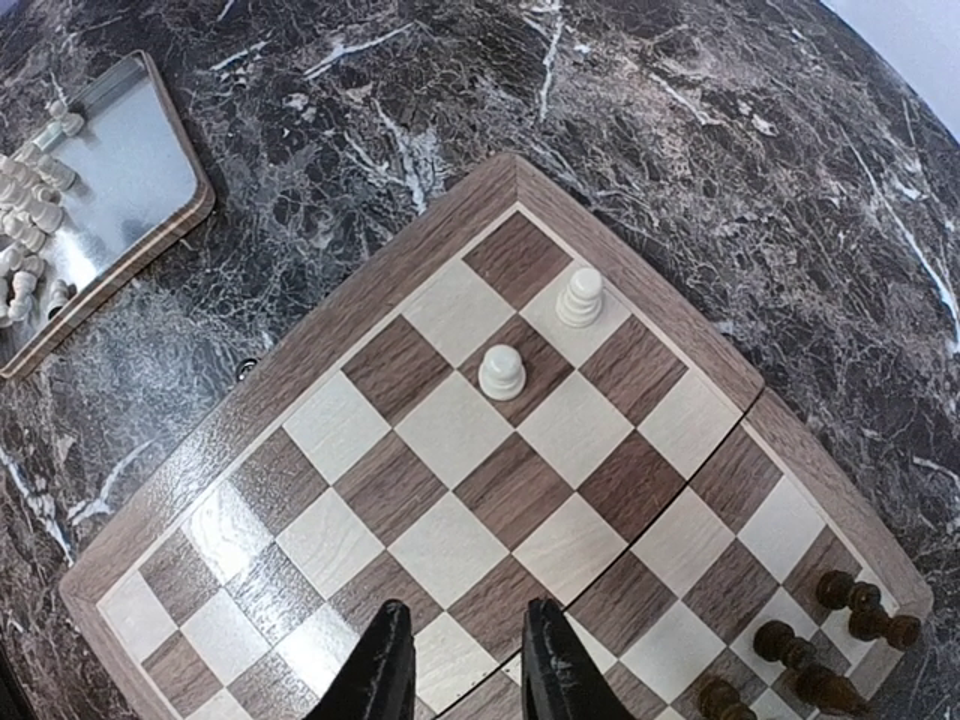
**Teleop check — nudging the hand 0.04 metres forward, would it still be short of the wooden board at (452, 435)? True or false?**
true

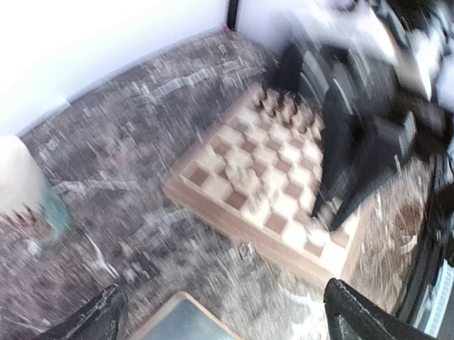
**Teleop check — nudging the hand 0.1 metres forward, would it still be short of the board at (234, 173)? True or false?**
true

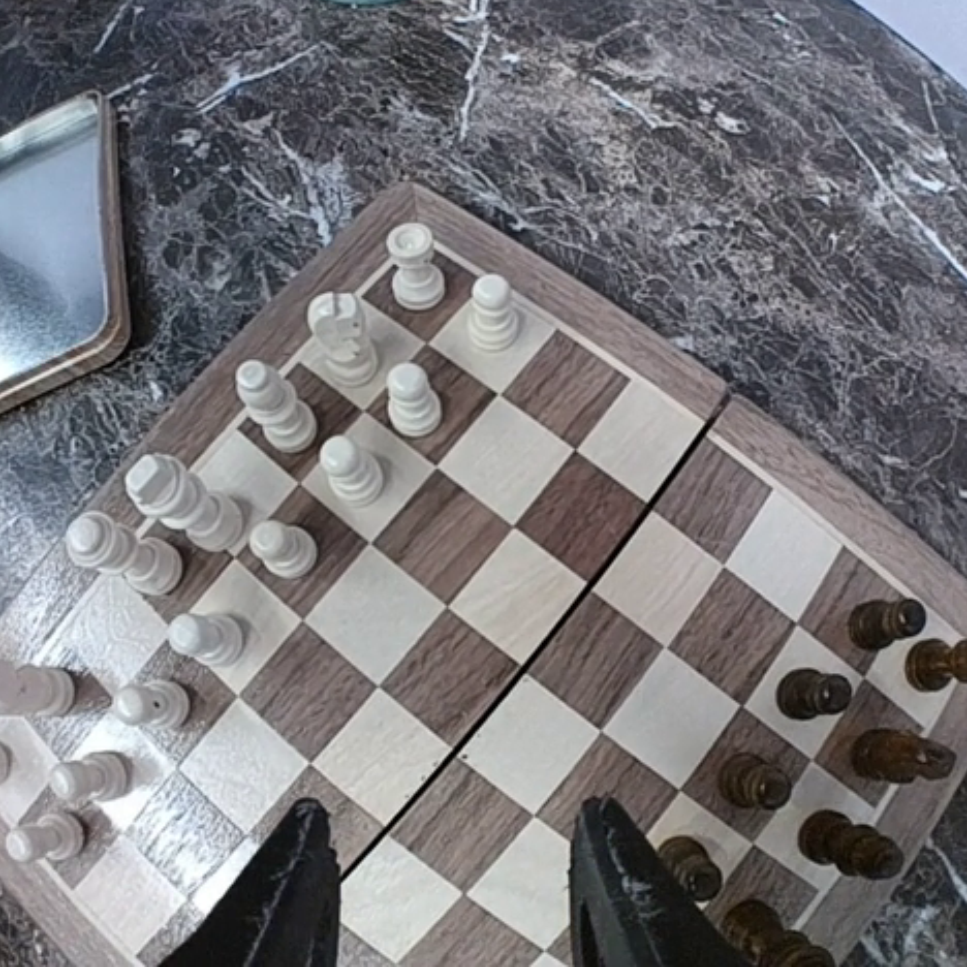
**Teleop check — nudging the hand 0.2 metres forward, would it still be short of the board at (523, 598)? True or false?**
false

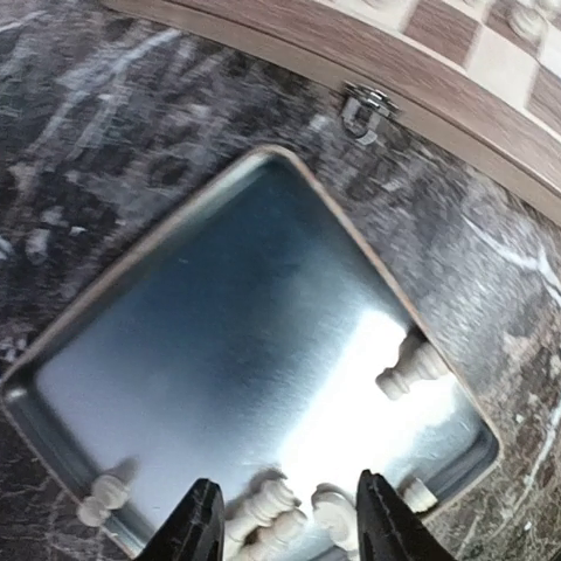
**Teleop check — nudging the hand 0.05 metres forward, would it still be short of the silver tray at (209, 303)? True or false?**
true

